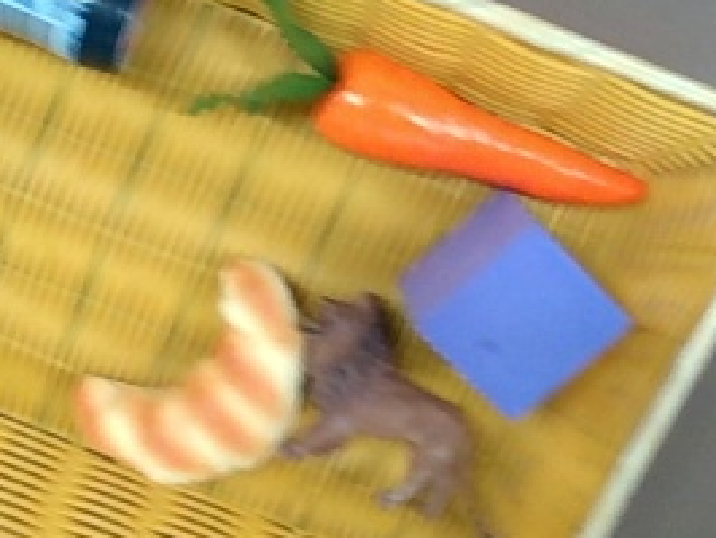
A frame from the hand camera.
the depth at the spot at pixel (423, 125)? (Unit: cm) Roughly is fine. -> Estimated at 42 centimeters.
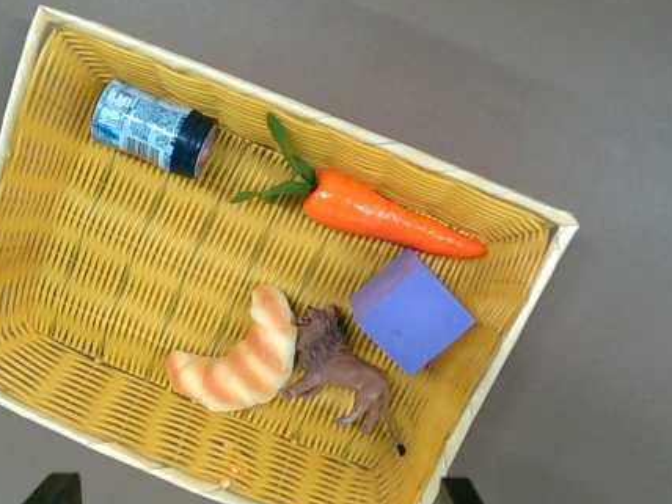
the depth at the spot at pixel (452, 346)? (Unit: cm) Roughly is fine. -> Estimated at 48 centimeters.
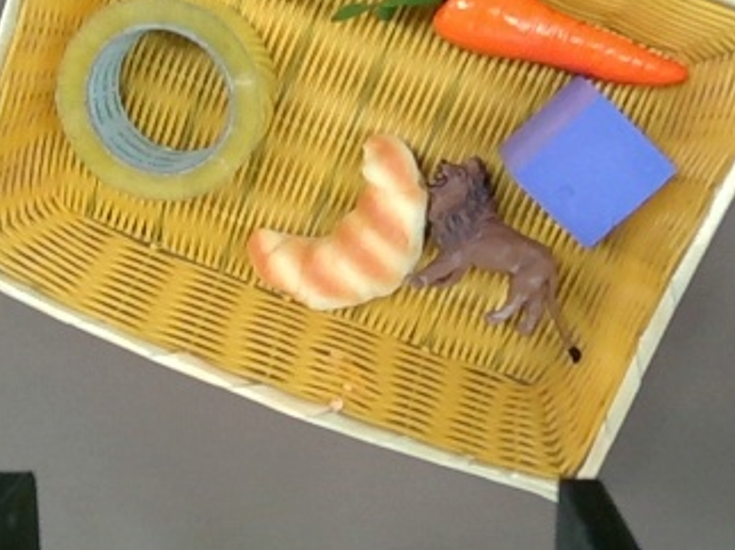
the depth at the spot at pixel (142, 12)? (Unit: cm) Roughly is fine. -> Estimated at 45 centimeters.
